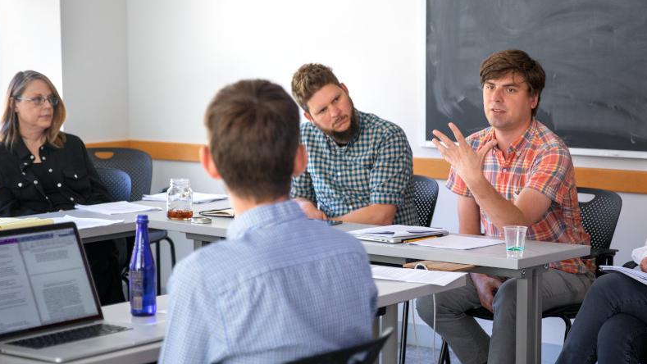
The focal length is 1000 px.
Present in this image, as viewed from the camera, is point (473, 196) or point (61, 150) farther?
point (61, 150)

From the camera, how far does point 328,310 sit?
1813 mm

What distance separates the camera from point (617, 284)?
124 inches

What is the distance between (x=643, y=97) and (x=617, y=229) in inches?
24.1

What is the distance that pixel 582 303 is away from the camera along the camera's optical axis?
3.27 metres

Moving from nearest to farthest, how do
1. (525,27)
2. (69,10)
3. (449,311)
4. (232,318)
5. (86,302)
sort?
(232,318) → (86,302) → (449,311) → (525,27) → (69,10)

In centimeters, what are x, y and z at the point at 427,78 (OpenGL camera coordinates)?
(51, 51, -487)

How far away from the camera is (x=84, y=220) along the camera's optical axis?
153 inches

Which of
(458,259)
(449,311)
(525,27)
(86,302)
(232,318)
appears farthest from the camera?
(525,27)

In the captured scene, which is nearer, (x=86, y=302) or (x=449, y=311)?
(x=86, y=302)

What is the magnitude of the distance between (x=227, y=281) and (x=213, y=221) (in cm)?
215

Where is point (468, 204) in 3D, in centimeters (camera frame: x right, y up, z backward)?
(56, -9, -385)

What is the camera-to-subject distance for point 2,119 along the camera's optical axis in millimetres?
4536

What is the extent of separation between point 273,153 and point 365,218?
6.88 ft

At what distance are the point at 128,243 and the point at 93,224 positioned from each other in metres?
1.02

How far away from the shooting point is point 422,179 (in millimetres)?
4390

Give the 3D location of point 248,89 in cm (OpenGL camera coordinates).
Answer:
(-14, 17, -182)

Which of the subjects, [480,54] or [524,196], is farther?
[480,54]

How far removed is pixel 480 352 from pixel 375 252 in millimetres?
731

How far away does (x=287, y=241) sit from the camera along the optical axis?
5.97 feet

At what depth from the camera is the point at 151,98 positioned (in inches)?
237

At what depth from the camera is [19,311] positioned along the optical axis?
222cm

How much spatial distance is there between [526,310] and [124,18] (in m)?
3.68
